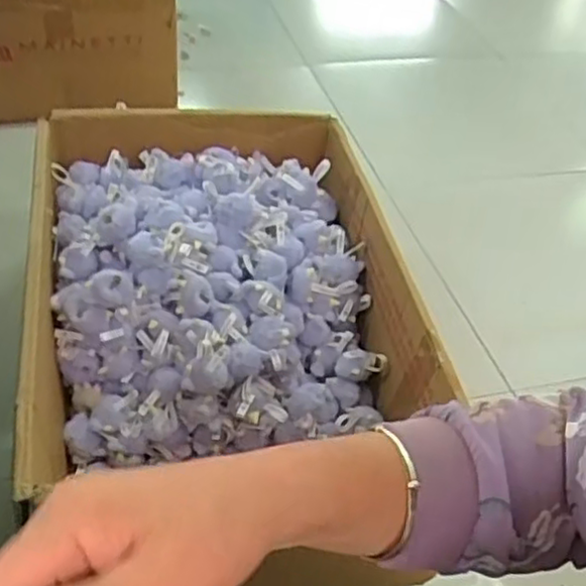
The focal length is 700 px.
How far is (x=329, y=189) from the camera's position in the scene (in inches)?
45.09

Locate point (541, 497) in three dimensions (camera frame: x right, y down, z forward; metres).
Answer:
(0.130, 0.108, 0.357)

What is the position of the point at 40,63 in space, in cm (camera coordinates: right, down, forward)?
(-51.4, -46.1, 148.3)

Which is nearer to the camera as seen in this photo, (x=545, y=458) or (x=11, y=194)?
(x=545, y=458)

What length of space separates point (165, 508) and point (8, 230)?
4.007 feet

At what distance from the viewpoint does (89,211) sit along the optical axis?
1.061 metres

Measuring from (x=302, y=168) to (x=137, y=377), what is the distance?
0.421m

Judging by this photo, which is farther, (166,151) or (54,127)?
(166,151)

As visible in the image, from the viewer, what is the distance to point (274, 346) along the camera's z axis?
3.128 ft

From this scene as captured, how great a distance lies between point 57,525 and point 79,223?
2.679 ft

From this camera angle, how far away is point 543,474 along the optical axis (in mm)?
359

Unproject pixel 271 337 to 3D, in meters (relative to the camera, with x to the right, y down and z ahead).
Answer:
(-0.029, 0.063, 0.955)

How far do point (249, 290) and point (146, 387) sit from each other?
19.4 cm

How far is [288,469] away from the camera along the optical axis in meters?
0.291

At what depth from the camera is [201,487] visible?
26.9 cm

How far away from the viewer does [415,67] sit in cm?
189.6

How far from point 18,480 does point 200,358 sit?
1.009ft

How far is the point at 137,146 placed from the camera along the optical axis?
3.800 ft

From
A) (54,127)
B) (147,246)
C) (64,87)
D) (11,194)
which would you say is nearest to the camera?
(147,246)

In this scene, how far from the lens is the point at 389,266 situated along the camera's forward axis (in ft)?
3.182

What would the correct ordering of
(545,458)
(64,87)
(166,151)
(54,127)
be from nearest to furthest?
(545,458)
(54,127)
(166,151)
(64,87)

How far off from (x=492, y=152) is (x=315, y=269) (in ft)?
2.640

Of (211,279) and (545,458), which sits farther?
(211,279)
